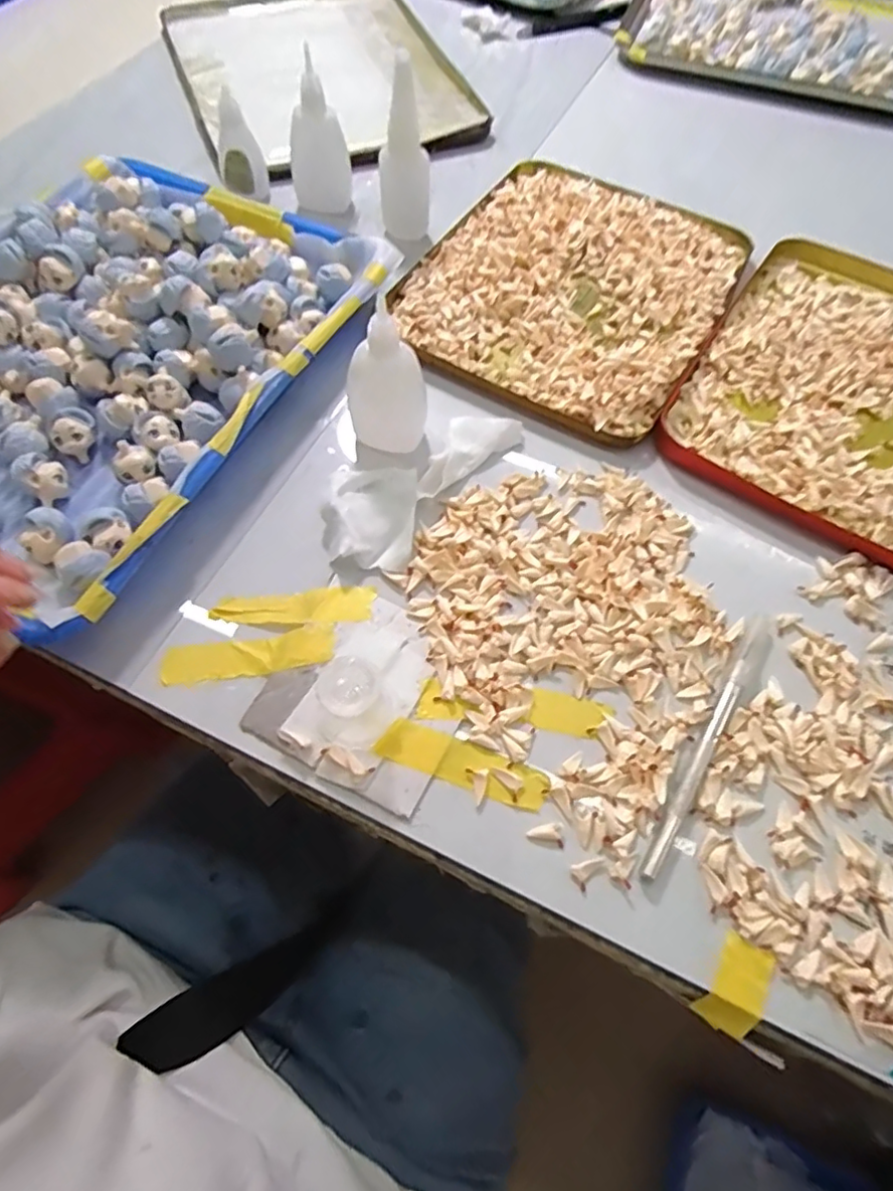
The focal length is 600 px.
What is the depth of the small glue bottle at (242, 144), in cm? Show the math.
Edge pixels: (226, 85), (244, 196)
Real size parallel to the image plane ~ 8.4 cm
Size in pixels = sqrt((244 - 226)**2 + (196 - 85)**2) = 112 px
Depth = focal length * real size / size in pixels = 600 * 8.4 / 112 = 45.0 cm
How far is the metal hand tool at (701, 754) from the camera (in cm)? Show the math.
Edge pixels: (767, 621), (646, 882)
Real size parallel to the image plane ~ 13.6 cm
Size in pixels = sqrt((767 - 646)**2 + (882 - 621)**2) = 288 px
Depth = focal length * real size / size in pixels = 600 * 13.6 / 288 = 28.3 cm
